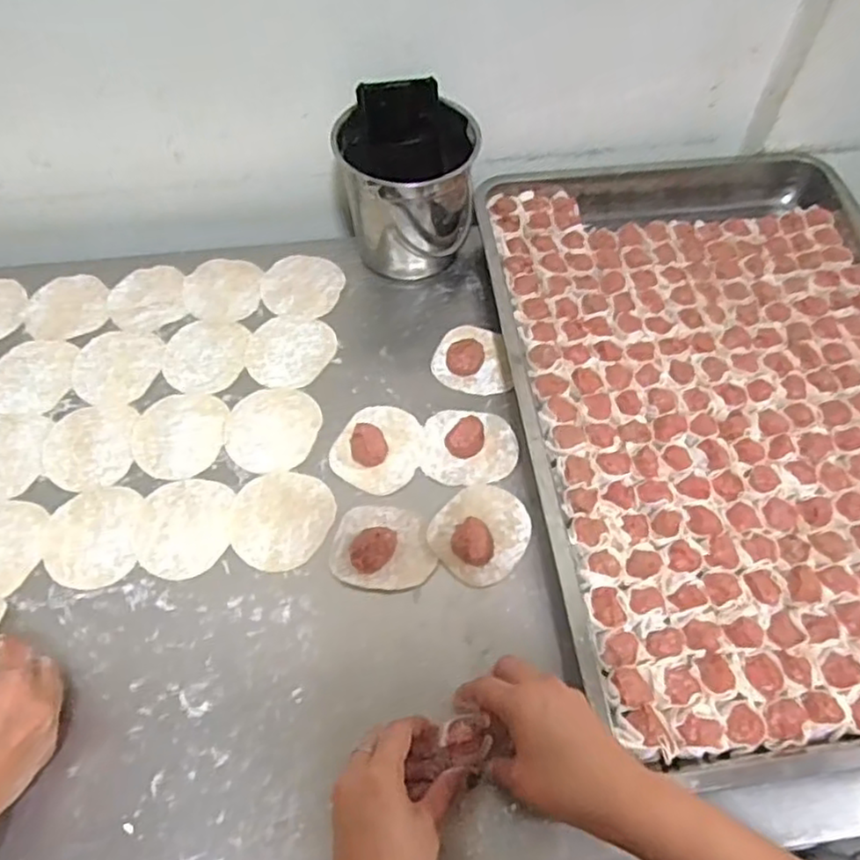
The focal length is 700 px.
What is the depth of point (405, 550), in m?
0.541
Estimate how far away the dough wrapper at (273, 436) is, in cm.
62.4
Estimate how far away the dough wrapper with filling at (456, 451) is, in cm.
60.8
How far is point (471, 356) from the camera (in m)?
0.656
